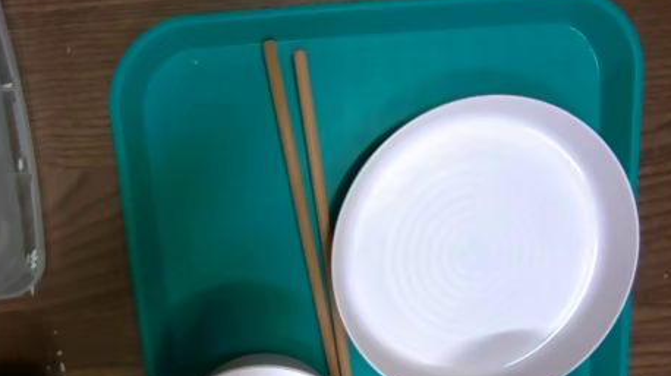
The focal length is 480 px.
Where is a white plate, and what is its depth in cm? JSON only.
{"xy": [488, 230], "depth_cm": 29.3}
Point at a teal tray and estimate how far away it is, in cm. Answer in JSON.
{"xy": [408, 54], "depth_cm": 27.5}
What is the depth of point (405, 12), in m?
0.263
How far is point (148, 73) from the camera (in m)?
0.266
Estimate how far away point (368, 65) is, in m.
0.275
